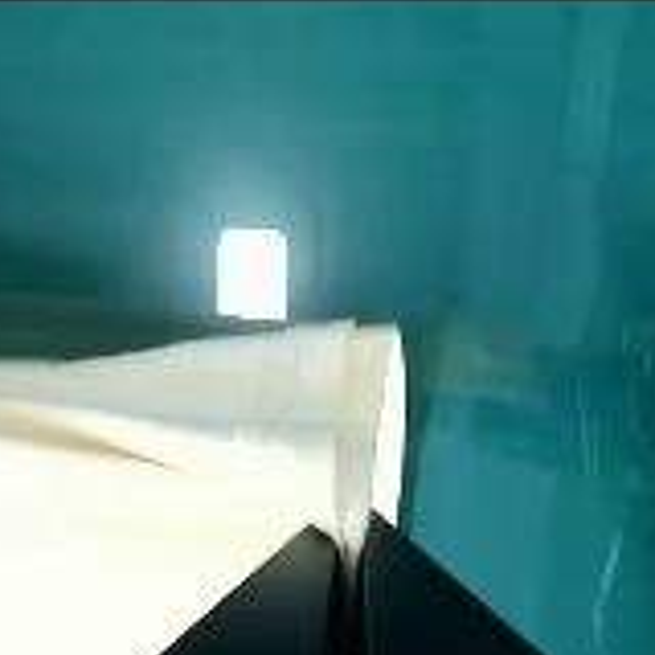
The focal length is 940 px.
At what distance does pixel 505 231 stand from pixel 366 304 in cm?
4.9

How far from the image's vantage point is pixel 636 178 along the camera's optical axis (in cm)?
28.2

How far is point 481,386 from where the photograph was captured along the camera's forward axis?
0.295m

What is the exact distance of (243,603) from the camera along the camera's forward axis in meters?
0.123

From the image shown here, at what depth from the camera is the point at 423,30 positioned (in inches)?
11.60

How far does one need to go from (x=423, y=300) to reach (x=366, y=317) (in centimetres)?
1.9

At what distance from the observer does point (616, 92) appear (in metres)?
0.283

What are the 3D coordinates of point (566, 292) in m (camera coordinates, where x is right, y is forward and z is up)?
(0.073, 0.288, 0.010)

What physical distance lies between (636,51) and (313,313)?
0.122 metres

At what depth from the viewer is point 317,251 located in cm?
30.4

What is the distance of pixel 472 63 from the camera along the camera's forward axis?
292 mm

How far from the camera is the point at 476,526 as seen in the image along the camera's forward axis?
29.8 cm

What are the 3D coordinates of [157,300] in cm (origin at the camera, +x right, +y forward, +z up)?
(-5.7, 31.5, 0.9)

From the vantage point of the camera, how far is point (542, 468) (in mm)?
292

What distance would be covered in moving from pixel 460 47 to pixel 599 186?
59mm

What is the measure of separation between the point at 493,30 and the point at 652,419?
126mm

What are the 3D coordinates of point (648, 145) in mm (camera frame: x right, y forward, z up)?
(93, 281, 53)
